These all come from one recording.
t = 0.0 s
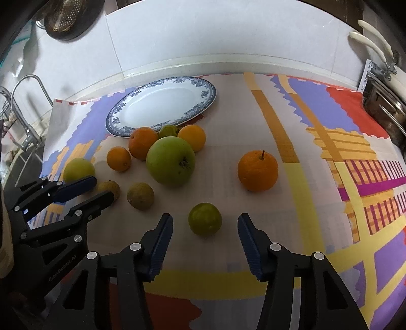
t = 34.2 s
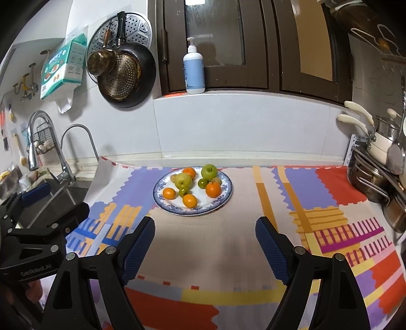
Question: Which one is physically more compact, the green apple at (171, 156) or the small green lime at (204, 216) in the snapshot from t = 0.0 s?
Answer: The small green lime.

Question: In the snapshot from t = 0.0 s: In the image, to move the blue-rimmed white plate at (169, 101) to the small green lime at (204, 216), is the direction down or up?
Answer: Down.

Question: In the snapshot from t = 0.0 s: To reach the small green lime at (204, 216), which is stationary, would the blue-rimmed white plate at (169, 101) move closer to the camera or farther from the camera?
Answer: Closer.

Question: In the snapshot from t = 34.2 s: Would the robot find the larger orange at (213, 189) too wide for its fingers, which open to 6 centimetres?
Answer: No.

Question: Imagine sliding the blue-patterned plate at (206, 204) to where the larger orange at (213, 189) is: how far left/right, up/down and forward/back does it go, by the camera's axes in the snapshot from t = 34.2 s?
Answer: 1.8 centimetres to the right; 3.5 centimetres up; 1.4 centimetres forward.

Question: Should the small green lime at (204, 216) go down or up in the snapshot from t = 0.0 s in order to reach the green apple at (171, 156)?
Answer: Up.

